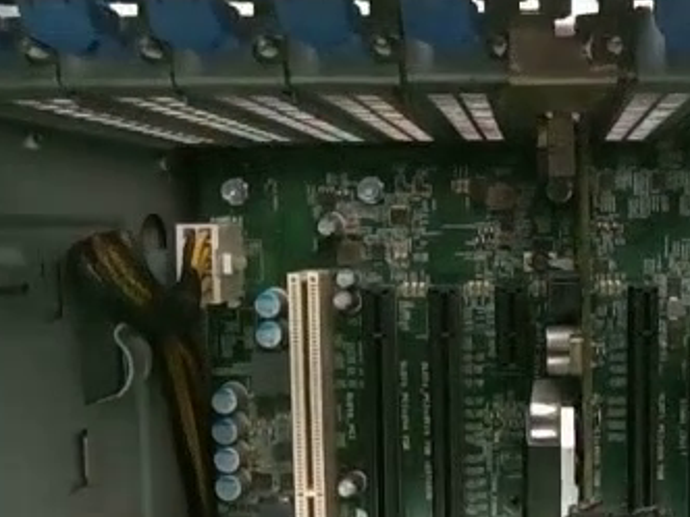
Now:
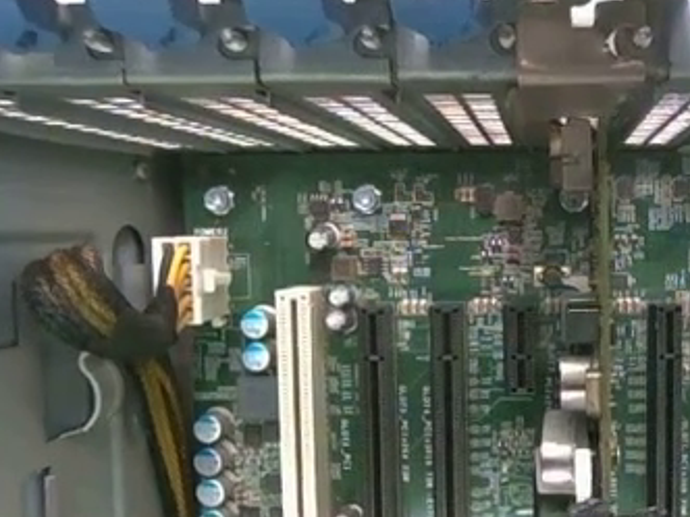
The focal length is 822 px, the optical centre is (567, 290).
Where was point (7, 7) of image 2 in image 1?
[79, 18]
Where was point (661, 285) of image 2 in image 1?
[640, 269]
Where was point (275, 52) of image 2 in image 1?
[302, 58]
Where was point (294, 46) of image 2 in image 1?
[319, 52]
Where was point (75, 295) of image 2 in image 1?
[115, 272]
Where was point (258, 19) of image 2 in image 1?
[289, 29]
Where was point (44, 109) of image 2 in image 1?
[95, 106]
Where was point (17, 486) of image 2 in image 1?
[60, 445]
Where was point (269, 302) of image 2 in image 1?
[281, 284]
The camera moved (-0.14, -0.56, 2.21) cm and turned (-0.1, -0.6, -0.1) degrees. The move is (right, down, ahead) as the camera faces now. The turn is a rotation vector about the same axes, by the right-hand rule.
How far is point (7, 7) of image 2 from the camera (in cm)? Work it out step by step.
Same point in image 1: (79, 18)
Lens distortion: too large to triangulate
Depth ≈ 10.9 cm
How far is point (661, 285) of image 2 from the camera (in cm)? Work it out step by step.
Same point in image 1: (640, 269)
Lens distortion: small
With the camera's turn undone = (640, 269) rotated by (0.1, 0.6, 0.1) degrees = (649, 268)
Parallax in y = 268 - 285 = -17 px
Pixels from centre = 268 - 290 = -22 px
Depth = (focal length * move down - pixels from centre * move ahead) / parallax = (822 * (-0.56) - (-22) * 2.21) / (-17) = (-460.32 - (-48.62)) / (-17) = -411.7 / (-17) = 24.2 cm
